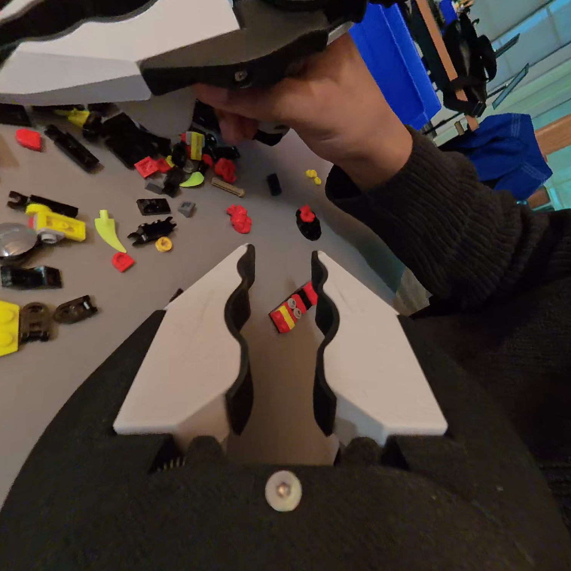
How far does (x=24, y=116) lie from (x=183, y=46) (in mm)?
79

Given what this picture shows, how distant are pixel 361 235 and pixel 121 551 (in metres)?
0.349

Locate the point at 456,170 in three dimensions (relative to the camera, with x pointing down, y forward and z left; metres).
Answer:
(-0.090, 0.237, -0.134)

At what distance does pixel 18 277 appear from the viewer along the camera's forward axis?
0.372ft

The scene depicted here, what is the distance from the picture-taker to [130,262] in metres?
0.147

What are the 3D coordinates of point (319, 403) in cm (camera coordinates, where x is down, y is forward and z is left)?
(3.0, 8.0, -0.9)

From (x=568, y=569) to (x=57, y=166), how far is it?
0.196 meters

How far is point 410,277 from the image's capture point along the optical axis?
457 mm

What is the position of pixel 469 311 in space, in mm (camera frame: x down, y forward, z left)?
(26, 309, -187)

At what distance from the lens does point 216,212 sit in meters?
0.202

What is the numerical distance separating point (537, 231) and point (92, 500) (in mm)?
356

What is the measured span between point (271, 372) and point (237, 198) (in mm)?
123

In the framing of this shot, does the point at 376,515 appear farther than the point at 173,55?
No

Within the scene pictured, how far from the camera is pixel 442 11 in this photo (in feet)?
5.952

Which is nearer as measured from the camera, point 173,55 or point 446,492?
point 446,492

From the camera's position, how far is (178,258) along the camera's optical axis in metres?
0.170

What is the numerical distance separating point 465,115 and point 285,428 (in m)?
1.719

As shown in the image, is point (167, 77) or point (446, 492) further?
point (167, 77)

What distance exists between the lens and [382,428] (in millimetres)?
64

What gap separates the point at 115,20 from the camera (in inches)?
4.43

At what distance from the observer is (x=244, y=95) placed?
0.152 metres
